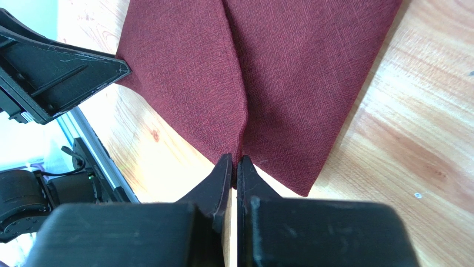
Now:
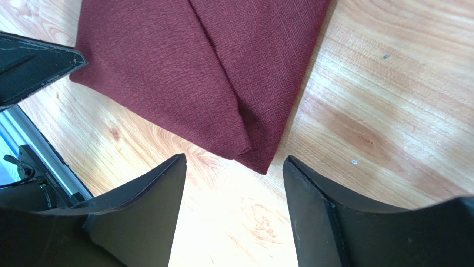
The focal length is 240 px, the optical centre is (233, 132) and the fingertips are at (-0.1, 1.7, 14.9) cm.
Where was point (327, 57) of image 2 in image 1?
[391, 71]
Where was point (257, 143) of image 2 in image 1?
[299, 161]
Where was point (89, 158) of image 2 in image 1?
[130, 156]
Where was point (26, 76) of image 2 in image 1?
[79, 84]
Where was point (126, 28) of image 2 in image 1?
[160, 33]
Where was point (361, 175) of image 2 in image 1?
[426, 212]
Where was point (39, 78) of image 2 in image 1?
[90, 86]
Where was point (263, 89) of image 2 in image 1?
[310, 103]
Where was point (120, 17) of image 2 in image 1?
[157, 23]
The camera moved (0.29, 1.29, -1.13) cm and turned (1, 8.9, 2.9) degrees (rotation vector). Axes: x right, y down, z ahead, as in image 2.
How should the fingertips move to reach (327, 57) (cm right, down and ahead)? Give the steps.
Same point in image 1: (391, 71)
Lens distortion: small
With the camera's turn undone = (391, 71) rotated by (-1, -8.9, -2.9) degrees = (339, 74)
Shift in y = 74 - 57 = 17 px
Pixels from centre = 74 - 132 = -58 px
Depth = (focal length · move down - pixels from centre · move ahead) / shift = (240 · 1.29 - (-58) · (-1.13)) / 17 = (309.6 - 65.54) / 17 = 244.06 / 17 = 14.4 cm
Right of the camera = (x - centre x) · depth / focal length = (327 - 233) · 14.4 / 240 = 5.6 cm
Down from the camera = (y - centre y) · depth / focal length = (57 - 132) · 14.4 / 240 = -4.5 cm
Offset = (right, down, depth) - fingertips = (5.6, -4.5, 14.4) - (-0.1, 1.7, 14.9) = (5.7, -6.2, -0.5) cm
Between the fingers? no
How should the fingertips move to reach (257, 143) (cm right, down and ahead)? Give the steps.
Same point in image 1: (299, 161)
Lens distortion: small
With the camera's turn undone = (299, 161) rotated by (-1, -8.9, -2.9) degrees = (262, 162)
Shift in y = 162 - 143 = 19 px
Pixels from centre = 162 - 132 = 30 px
Depth = (focal length · move down - pixels from centre · move ahead) / shift = (240 · 1.29 - 30 · (-1.13)) / 19 = (309.6 - (-33.9)) / 19 = 343.5 / 19 = 18.1 cm
Right of the camera = (x - centre x) · depth / focal length = (257 - 233) · 18.1 / 240 = 1.8 cm
Down from the camera = (y - centre y) · depth / focal length = (143 - 132) · 18.1 / 240 = 0.8 cm
Offset = (right, down, depth) - fingertips = (1.8, 0.8, 18.1) - (-0.1, 1.7, 14.9) = (1.9, -0.9, 3.2) cm
Between the fingers? no
